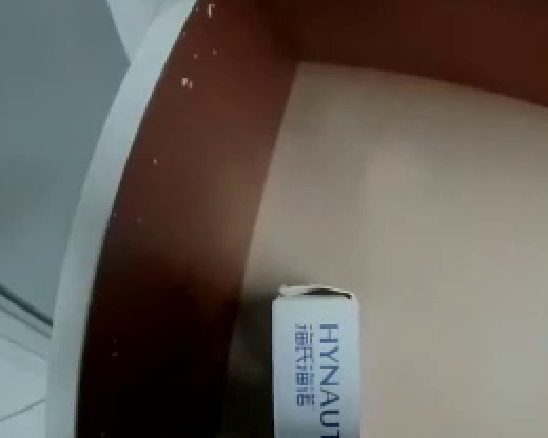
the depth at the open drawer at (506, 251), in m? 0.133 m
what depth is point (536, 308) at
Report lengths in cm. 12.0 cm
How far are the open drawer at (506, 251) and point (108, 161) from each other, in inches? 6.7 in
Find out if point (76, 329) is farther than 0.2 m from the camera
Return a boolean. False
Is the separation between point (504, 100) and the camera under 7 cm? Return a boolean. False
